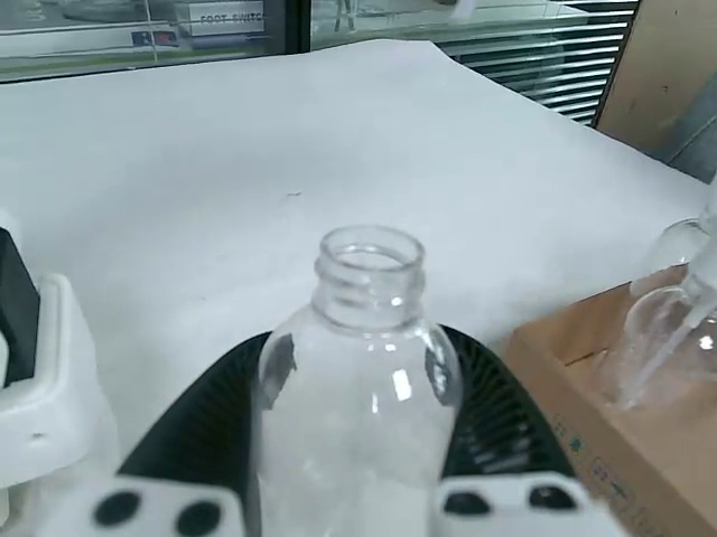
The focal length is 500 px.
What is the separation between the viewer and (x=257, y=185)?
1.251 feet

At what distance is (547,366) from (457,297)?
10.8 cm

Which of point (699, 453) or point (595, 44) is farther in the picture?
point (595, 44)

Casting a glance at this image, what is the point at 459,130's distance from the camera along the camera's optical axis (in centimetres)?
48.2

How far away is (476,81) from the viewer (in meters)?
0.589

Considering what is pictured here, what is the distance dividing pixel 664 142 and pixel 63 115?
1.819ft

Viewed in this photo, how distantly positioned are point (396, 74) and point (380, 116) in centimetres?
12.5

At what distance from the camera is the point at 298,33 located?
635 millimetres

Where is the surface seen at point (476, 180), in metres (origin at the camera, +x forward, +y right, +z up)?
(0.413, 0.089, 0.072)

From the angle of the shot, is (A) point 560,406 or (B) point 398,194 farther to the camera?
(B) point 398,194

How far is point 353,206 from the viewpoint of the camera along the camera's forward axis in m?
0.373

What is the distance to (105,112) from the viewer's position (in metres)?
0.449

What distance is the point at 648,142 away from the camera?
105.0cm

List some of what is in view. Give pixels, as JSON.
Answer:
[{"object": "clear bottle", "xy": [361, 337]}]

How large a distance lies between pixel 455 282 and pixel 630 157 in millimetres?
260

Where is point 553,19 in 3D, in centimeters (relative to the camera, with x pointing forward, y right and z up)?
(84.2, 30.8, 41.5)

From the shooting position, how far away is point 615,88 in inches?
35.84

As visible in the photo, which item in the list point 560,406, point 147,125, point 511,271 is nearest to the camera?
point 560,406
